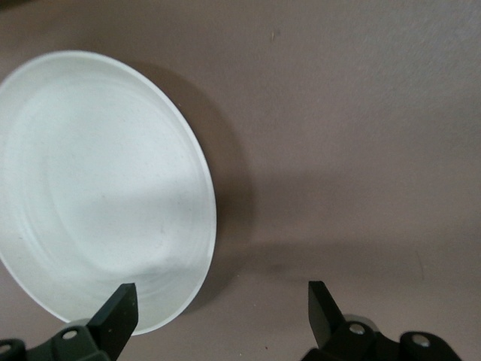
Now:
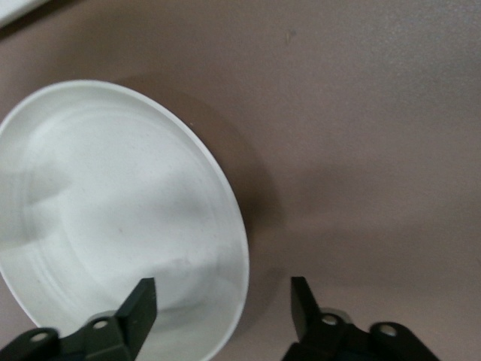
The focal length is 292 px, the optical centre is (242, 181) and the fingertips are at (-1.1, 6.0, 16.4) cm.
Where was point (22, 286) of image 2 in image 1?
[4, 240]
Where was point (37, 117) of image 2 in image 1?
[36, 82]
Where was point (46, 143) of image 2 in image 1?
[42, 107]
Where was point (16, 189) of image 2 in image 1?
[8, 149]
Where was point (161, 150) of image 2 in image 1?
[149, 126]
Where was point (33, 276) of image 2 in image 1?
[15, 232]
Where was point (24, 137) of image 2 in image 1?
[21, 99]
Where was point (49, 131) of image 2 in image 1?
[46, 96]
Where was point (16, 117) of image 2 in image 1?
[16, 79]
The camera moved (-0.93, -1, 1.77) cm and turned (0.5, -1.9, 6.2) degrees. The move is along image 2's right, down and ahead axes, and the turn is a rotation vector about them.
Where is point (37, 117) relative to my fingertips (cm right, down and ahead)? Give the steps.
Match in image 1: (36, 82)
Lens distortion: small
With the camera's turn undone = (36, 82) rotated by (-0.5, 1.9, -6.2) degrees = (42, 109)
Disparity in y = 109 − 117 = -8 px, too small to triangulate
Depth ≈ 18.1 cm
Right of the camera ≈ -12.9 cm
Down from the camera ≈ -4.0 cm
Offset = (right, down, depth) − fingertips = (-12.9, -4.0, 18.1) − (-1.1, 6.0, 16.4) = (-11.8, -10.0, 1.7) cm
Is that point where the fingertips would close? no
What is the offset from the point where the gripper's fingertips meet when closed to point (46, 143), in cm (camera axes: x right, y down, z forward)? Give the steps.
Match in image 1: (42, 107)
Lens distortion: small
With the camera's turn undone = (42, 107) rotated by (-0.5, 1.9, -6.2) degrees = (50, 132)
Disparity in y = 132 − 143 = -11 px
Pixels from centre = 132 − 181 = -49 px
Depth = (focal length × move down − pixels from centre × move ahead) / disparity = (292 × (-1) − (-49) × 1.77) / (-11) = (-292 − (-86.73)) / (-11) = -205.27 / (-11) = 18.7 cm
Right of the camera ≈ -12.8 cm
Down from the camera ≈ -2.5 cm
Offset = (right, down, depth) − fingertips = (-12.8, -2.5, 18.7) − (-1.1, 6.0, 16.4) = (-11.7, -8.5, 2.3) cm
Is that point where the fingertips would close? no
